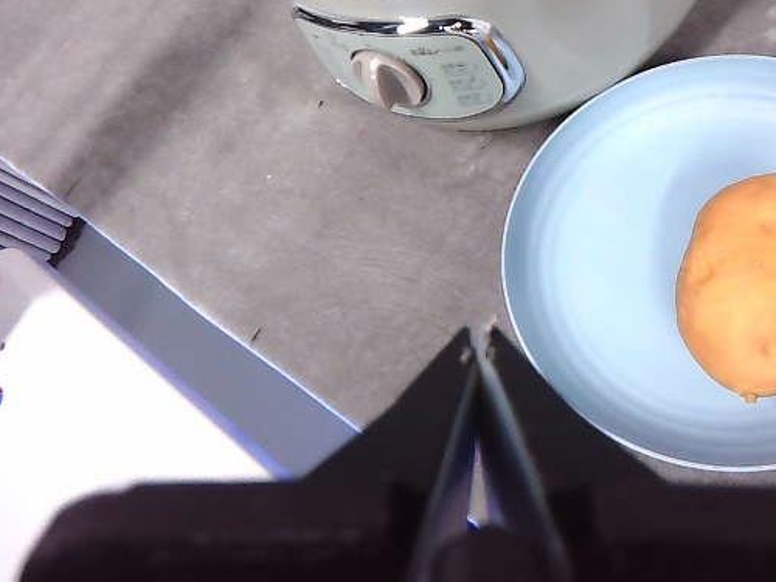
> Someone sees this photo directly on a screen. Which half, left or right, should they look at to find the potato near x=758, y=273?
right
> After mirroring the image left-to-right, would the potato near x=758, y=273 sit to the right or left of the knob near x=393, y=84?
left
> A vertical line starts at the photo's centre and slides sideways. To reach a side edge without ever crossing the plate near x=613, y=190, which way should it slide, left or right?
left
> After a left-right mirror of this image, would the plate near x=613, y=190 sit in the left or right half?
left
